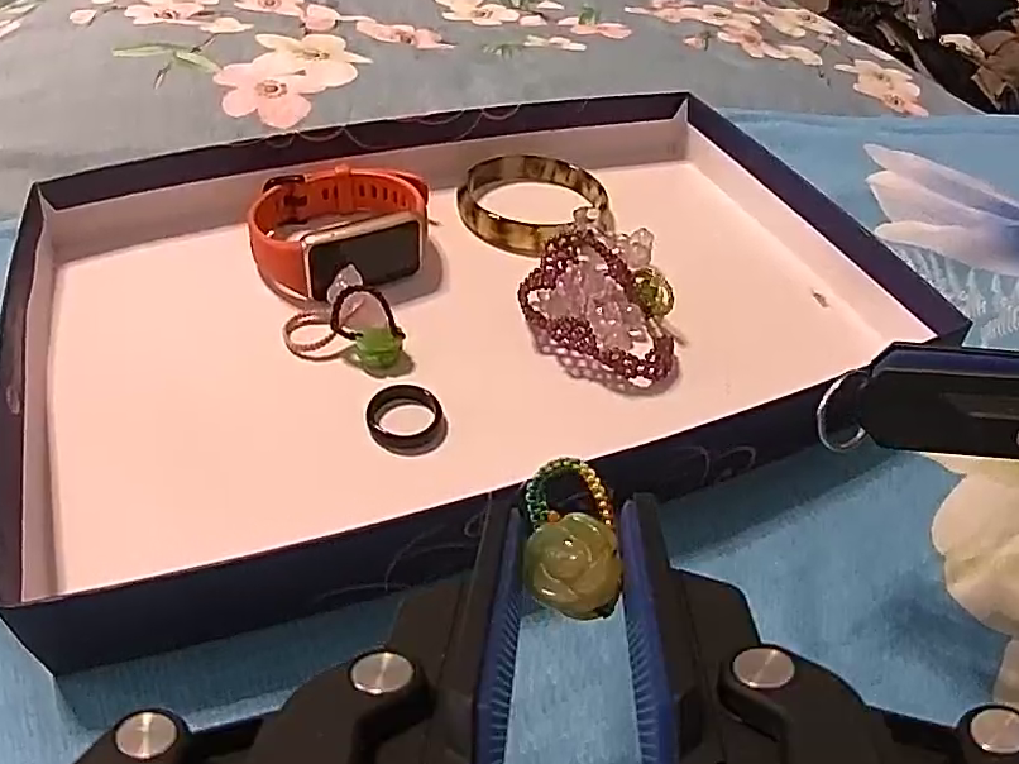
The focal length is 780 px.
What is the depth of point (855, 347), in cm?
27.9
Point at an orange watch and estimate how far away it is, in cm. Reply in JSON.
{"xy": [384, 258], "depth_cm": 26.1}
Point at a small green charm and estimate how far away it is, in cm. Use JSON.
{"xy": [568, 555], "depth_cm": 12.1}
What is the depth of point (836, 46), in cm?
87.1
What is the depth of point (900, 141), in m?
0.437
